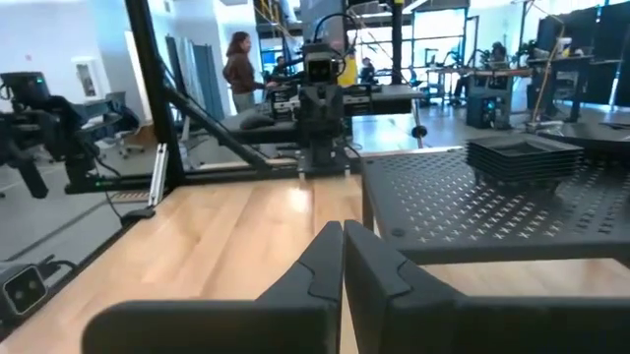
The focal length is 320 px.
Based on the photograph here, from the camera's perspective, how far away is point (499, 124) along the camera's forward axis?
158.93 inches

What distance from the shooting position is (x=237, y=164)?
842 millimetres

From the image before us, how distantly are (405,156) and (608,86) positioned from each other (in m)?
4.810

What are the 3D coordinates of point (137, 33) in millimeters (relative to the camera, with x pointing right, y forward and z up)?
(-364, 658, 301)

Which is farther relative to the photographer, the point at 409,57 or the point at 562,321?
the point at 409,57

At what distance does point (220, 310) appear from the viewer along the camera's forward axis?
0.113 ft

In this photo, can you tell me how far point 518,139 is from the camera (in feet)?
0.972

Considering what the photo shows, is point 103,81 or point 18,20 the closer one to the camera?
point 18,20

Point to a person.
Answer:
(239, 68)

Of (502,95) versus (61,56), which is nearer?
(61,56)

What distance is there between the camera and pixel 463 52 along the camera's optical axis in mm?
4443

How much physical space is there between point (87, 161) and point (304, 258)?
2.872 feet

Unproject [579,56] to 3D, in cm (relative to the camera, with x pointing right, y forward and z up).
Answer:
(303.0, 358.2, 138.2)

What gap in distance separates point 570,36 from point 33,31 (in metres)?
5.922

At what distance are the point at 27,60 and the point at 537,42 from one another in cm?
568.6

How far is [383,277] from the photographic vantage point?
0.067m

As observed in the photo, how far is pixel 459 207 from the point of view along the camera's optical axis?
9.79 inches

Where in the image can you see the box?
[522,157]

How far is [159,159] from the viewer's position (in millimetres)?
720
